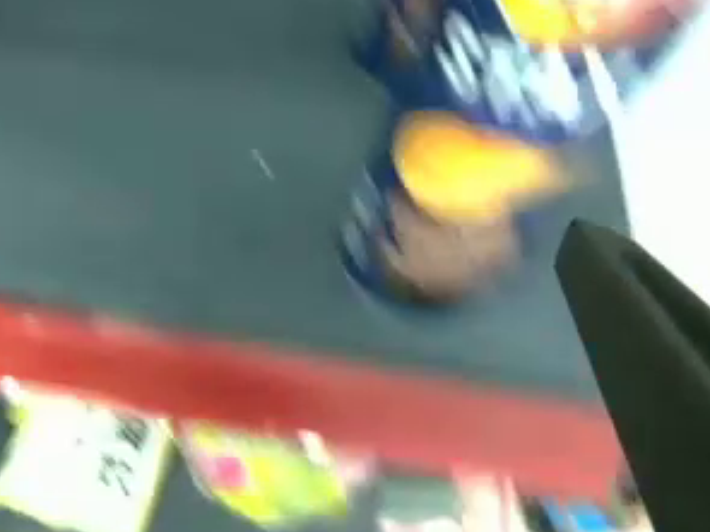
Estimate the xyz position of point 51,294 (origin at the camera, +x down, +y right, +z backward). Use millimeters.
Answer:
(11, -112, -280)

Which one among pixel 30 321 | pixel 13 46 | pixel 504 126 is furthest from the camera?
pixel 13 46

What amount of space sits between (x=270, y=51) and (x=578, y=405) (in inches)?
8.13

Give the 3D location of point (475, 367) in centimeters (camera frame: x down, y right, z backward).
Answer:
(3.7, 4.2, -30.8)

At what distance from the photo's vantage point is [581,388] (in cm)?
31.6

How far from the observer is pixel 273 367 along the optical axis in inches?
11.74

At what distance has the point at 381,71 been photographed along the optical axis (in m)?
0.38

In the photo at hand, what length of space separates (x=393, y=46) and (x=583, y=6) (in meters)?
0.17

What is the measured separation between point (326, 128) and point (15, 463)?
433 millimetres

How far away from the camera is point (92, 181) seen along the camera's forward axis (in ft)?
1.03

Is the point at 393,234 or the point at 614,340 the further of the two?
the point at 393,234

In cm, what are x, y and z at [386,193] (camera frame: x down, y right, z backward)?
(-2.3, 0.8, -26.9)

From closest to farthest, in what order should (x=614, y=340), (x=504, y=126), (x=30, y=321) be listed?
(x=614, y=340) → (x=504, y=126) → (x=30, y=321)

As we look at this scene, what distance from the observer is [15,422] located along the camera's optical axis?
2.093ft

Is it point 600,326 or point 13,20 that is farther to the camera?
point 13,20

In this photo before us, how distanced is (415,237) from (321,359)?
0.06 m

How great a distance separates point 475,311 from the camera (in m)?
0.32

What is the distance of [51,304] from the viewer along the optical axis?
0.28 m

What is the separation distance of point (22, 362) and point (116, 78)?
138 millimetres

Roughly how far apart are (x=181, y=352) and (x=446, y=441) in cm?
11.0

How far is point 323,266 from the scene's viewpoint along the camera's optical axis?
315 millimetres

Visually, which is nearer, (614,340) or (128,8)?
(614,340)

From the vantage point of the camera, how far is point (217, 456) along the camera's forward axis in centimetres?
62.2
